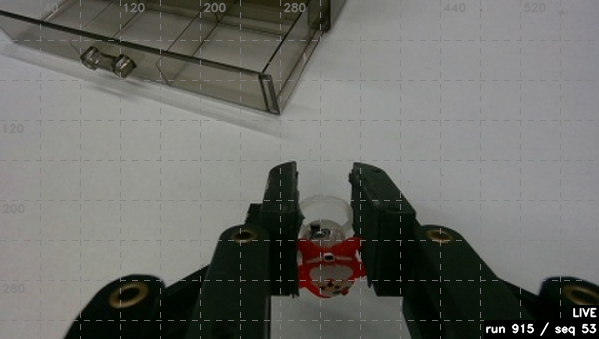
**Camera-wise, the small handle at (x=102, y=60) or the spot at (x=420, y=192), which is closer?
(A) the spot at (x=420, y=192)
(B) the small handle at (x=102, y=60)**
(A) the spot at (x=420, y=192)

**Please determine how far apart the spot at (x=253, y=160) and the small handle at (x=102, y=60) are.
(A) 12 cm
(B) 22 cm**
(A) 12 cm

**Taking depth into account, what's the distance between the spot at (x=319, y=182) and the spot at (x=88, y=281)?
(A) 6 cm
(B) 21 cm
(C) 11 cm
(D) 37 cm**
(C) 11 cm

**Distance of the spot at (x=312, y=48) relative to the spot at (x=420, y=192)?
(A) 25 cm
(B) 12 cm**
(B) 12 cm

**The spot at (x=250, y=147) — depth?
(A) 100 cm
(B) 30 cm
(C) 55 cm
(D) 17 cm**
(D) 17 cm

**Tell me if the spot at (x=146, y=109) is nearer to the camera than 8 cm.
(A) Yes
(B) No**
(B) No

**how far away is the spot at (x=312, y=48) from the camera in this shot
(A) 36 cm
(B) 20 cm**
(B) 20 cm

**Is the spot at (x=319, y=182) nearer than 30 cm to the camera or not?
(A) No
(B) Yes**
(B) Yes

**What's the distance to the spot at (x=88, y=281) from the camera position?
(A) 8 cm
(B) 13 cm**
(B) 13 cm

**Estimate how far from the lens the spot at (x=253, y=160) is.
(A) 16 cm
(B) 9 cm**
(A) 16 cm

